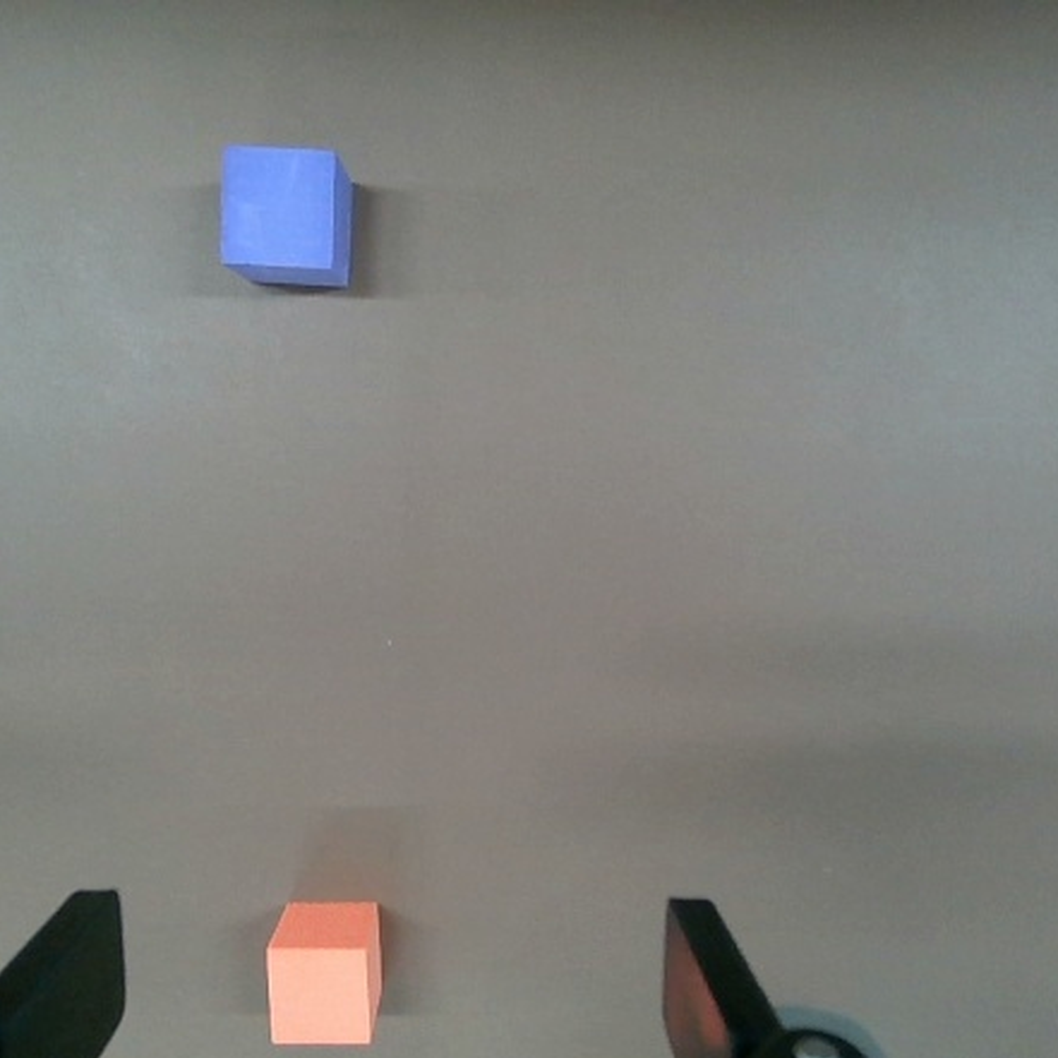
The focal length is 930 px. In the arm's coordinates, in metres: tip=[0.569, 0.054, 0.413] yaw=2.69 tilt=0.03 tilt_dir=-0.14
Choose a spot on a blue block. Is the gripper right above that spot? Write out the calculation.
Blue block: at (284, 233)
Where the gripper would land: (459, 592)
Offset right in the image ≈ -0.089 m
Offset up in the image ≈ 0.200 m
Image right, in the arm's axes = (cos(yaw), sin(yaw)) = (cos(2.69), sin(2.69)) = (-0.900, 0.436)
Image up, in the arm's axes = (-sin(yaw), cos(yaw)) = (-0.436, -0.900)
Move = offset right * image right + offset up * image up = -0.089 * (-0.900, 0.436) + 0.200 * (-0.436, -0.900) = (-0.007, -0.219) m
Target = tip + move = (0.569, 0.054) + (-0.007, -0.219) = (0.562, -0.165) m
Length of the move = sqrt((-0.007)^2 + (-0.219)^2) = 0.219 m
Lined up (within 0.02 m)? 0.219 >= 0.02, so no
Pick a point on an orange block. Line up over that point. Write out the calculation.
Orange block: at (322, 953)
Where the gripper would land: (459, 592)
Offset right in the image ≈ -0.084 m
Offset up in the image ≈ -0.213 m
Image right, in the arm's axes = (cos(yaw), sin(yaw)) = (cos(2.69), sin(2.69)) = (-0.900, 0.436)
Image up, in the arm's axes = (-sin(yaw), cos(yaw)) = (-0.436, -0.900)
Move = offset right * image right + offset up * image up = -0.084 * (-0.900, 0.436) + (-0.213) * (-0.436, -0.900) = (0.168, 0.155) m
Target = tip + move = (0.569, 0.054) + (0.168, 0.155) = (0.737, 0.209) m
Length of the move = sqrt(0.168^2 + 0.155^2) = 0.229 m
Lined up before the move (within 0.02 m)? 0.229 >= 0.02, so no
